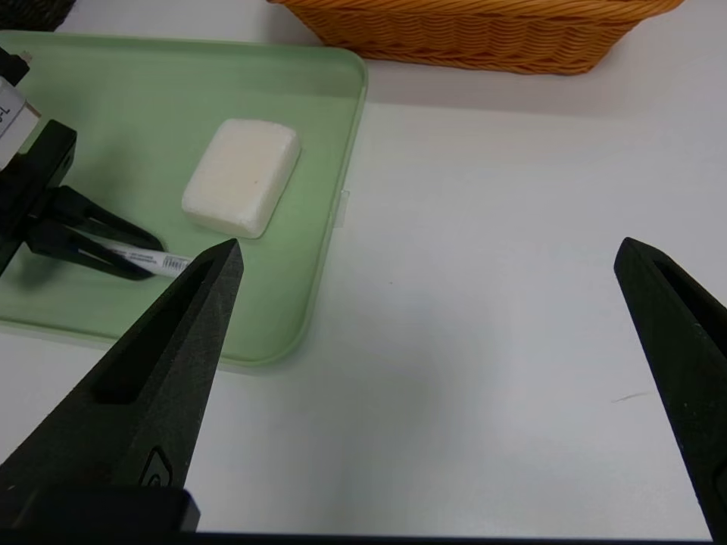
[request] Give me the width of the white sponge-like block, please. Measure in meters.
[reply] Approx. 0.063 m
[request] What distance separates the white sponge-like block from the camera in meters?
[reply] Approx. 0.345 m
